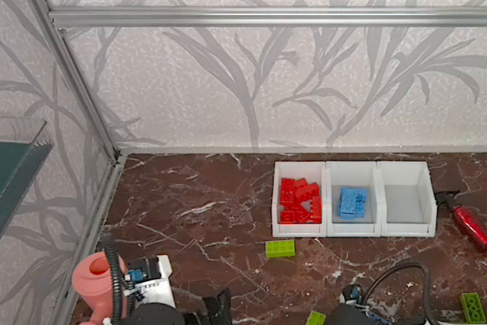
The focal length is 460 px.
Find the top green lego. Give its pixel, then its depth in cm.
(274, 250), 101.8 cm
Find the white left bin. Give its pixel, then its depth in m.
(309, 170), 1.106 m
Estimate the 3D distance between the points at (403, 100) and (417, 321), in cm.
67.4
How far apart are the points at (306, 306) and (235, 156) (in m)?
0.470
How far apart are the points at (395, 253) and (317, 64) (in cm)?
47.1
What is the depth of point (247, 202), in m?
1.127
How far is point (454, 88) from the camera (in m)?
1.133
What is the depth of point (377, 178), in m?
1.075
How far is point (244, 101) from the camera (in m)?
1.155
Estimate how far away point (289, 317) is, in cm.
93.5
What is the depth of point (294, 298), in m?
0.963
